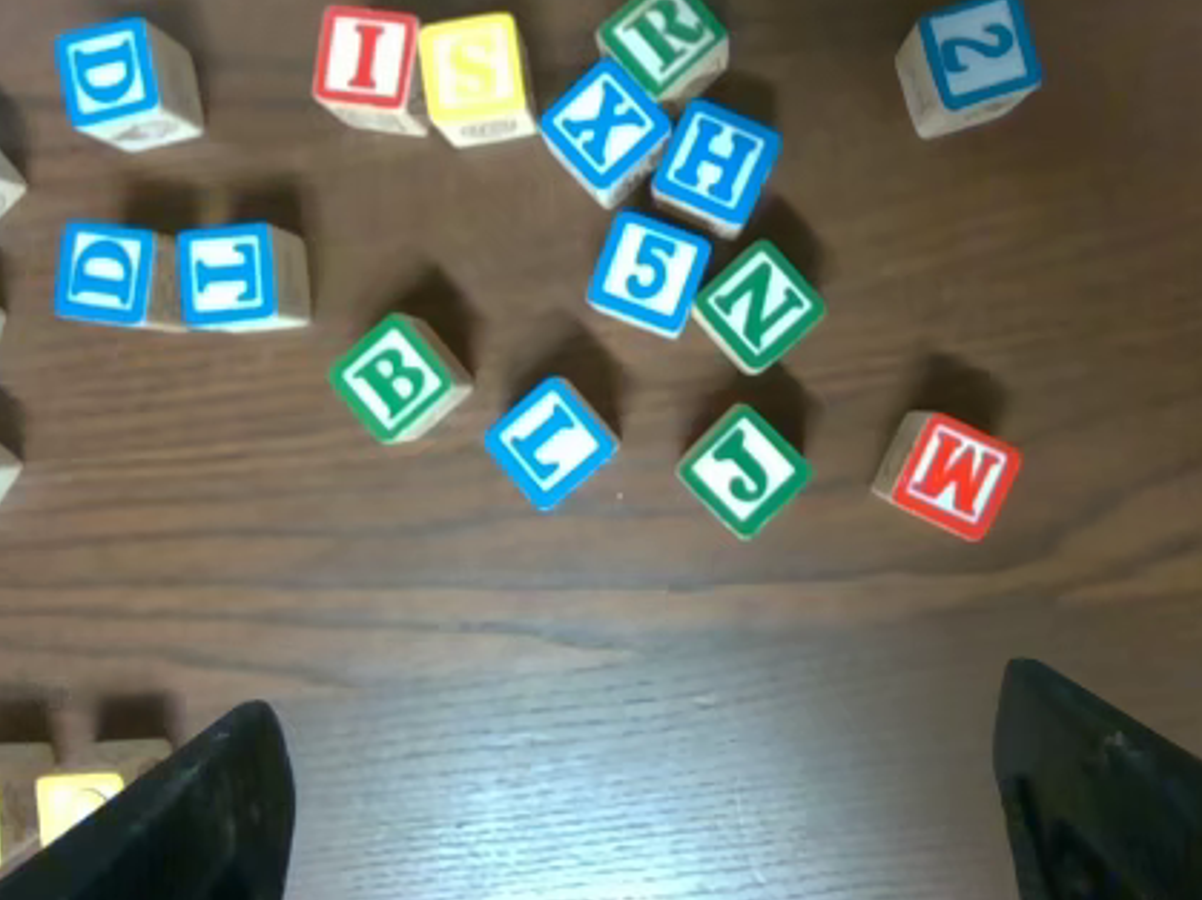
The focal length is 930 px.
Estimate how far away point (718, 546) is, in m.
0.312
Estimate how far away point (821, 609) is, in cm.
31.0
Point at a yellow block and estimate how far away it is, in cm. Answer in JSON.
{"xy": [466, 47], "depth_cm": 28.3}
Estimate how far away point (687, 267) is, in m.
0.280
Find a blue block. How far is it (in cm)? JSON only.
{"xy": [549, 442], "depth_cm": 28.4}
